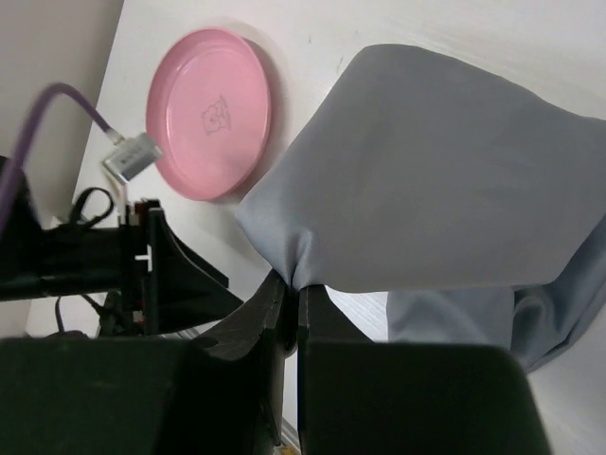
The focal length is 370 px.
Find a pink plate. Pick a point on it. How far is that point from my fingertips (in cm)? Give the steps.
Where the fingertips would meet: pixel (296, 272), depth ≈ 14.9 cm
Pink plate: pixel (206, 118), depth ≈ 46.1 cm
Ahead = object depth − fingertip depth = 46.1 − 14.9 = 31.2 cm
Right of the fingertips ≈ -12.4 cm
Down from the fingertips ≈ -15.2 cm
Total distance = √(ahead² + right² + down²) = √(31.2² + (-12.4)² + (-15.2)²) = 36.9 cm
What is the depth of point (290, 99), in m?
0.404
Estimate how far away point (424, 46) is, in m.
0.330
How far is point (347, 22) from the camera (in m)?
0.364
